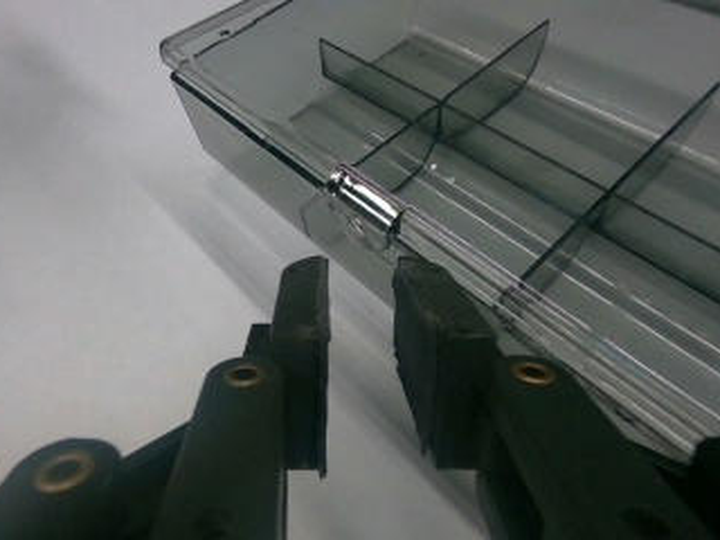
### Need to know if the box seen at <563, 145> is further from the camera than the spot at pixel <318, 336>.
Yes.

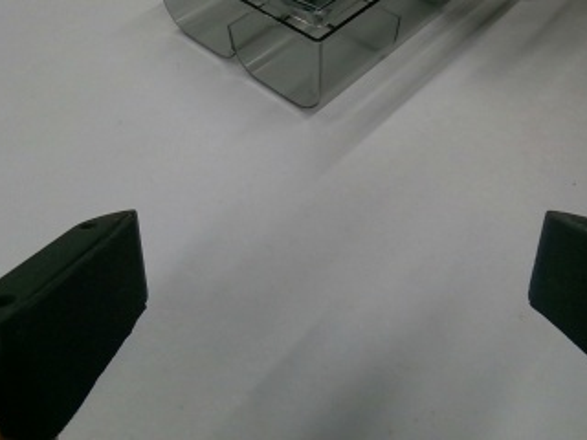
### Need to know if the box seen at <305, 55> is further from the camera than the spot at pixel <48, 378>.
Yes.

